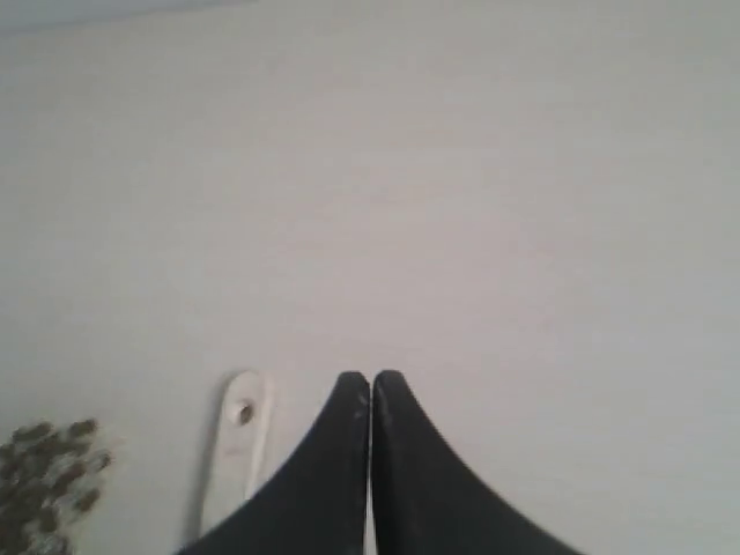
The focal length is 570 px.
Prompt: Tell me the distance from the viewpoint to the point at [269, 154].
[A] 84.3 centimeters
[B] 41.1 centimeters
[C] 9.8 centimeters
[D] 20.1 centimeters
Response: B

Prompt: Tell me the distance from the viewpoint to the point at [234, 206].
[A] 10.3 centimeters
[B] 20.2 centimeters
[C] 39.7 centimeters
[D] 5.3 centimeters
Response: C

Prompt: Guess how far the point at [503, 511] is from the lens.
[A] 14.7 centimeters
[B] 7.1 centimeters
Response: B

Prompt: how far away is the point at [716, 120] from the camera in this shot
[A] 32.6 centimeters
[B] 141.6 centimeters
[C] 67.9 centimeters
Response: A

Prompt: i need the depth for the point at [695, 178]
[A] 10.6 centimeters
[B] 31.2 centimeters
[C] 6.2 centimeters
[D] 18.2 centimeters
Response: B

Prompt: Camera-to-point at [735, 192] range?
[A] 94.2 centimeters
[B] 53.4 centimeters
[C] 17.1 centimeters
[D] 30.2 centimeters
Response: D

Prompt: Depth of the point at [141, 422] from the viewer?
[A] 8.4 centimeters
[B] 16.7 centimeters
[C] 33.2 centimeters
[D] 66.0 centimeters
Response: C

